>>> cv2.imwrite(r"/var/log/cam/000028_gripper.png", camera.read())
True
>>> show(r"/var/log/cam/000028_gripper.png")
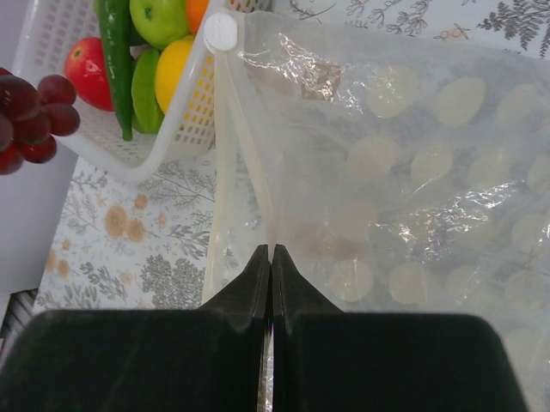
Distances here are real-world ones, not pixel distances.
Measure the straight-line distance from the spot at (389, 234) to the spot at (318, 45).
18.8 cm

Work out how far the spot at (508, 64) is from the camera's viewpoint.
25.7 cm

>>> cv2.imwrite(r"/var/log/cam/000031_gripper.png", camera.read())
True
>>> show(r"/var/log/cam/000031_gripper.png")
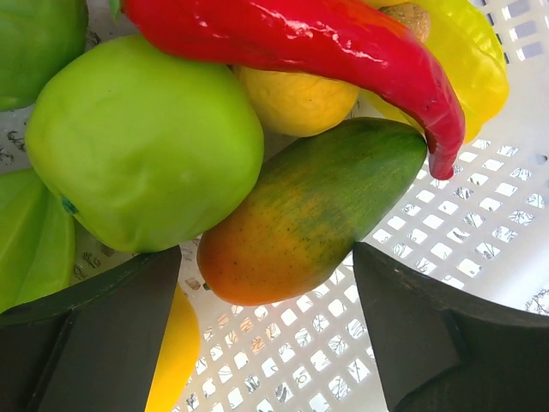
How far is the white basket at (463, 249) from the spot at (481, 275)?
1.3 cm

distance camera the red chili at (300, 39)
8.5 cm

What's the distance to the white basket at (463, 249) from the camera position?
13.5 cm

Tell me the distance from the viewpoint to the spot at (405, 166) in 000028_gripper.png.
29.6 cm

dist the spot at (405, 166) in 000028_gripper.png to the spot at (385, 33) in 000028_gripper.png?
12.0 cm

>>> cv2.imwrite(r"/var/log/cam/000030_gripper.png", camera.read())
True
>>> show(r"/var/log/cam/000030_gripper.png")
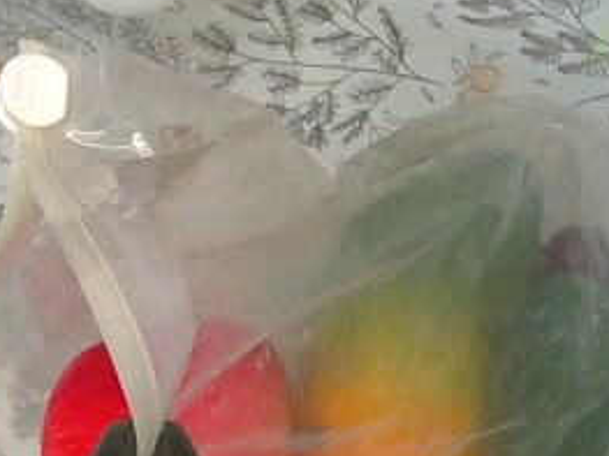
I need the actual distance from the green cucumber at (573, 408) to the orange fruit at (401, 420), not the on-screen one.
5.7 cm

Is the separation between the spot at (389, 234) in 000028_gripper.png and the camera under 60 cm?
Yes

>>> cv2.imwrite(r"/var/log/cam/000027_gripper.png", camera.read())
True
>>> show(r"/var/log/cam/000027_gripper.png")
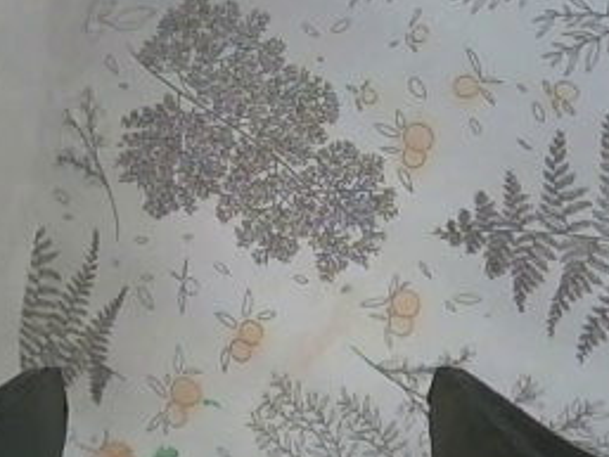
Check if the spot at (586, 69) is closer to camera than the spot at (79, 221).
Yes

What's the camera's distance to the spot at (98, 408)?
37.6 cm

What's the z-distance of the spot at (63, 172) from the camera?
39.2 cm

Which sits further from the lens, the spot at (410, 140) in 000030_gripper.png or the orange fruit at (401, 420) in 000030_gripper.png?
The spot at (410, 140) in 000030_gripper.png

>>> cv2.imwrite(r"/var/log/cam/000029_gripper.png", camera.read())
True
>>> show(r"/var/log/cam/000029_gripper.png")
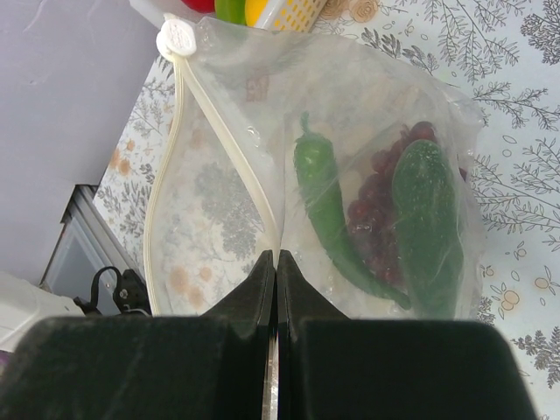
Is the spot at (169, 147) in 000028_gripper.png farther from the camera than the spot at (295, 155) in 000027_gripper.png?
No

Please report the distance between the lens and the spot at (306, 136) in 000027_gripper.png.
35.5 cm

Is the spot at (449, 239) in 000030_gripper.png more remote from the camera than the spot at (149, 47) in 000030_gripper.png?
No

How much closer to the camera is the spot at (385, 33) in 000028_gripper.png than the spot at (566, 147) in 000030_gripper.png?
5.1 cm

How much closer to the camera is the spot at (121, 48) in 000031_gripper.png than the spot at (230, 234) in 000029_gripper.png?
34.9 cm

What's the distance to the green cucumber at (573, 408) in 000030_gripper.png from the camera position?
28.1 cm

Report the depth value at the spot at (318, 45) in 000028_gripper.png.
31.3 cm

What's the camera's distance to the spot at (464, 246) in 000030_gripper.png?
28.9 cm

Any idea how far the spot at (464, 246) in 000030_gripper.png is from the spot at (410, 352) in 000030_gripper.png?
4.3 cm

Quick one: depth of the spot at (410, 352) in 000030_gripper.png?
26.5 cm

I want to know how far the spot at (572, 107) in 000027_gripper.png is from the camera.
32.1 cm

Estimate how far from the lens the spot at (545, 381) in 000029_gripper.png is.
26.7 cm

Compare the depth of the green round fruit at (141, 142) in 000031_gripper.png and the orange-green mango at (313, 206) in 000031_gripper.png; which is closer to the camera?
The green round fruit

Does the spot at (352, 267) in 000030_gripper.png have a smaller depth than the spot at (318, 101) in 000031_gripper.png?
No

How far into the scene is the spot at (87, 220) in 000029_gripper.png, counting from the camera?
63.8 cm

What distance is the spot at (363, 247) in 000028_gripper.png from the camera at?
31.3 cm

